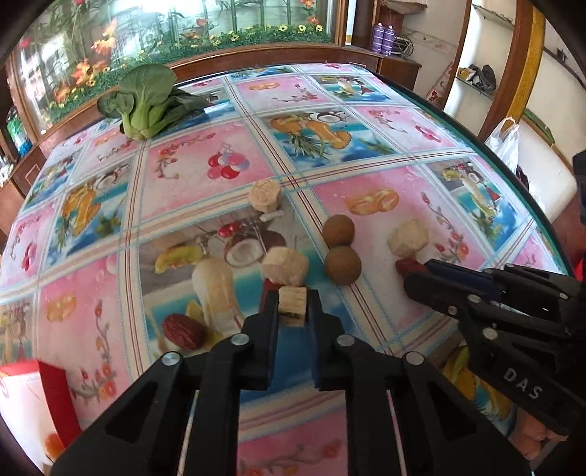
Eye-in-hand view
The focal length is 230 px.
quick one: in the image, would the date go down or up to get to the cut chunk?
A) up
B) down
A
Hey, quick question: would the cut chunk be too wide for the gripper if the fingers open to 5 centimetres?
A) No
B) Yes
A
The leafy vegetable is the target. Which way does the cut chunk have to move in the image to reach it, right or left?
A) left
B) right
A
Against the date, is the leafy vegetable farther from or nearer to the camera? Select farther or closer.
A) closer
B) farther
B
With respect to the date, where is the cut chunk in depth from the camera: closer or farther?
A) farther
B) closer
A
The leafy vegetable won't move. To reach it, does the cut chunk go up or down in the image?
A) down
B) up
B
